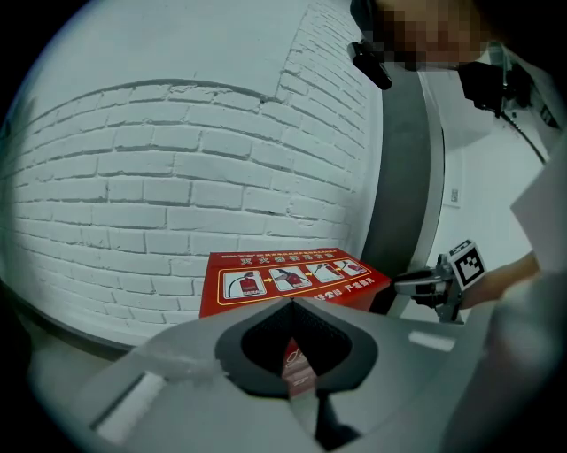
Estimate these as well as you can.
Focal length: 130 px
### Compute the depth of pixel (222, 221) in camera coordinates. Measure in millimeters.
308

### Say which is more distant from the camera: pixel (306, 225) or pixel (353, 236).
pixel (353, 236)

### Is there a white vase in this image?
No.

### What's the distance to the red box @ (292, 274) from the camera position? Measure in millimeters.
228

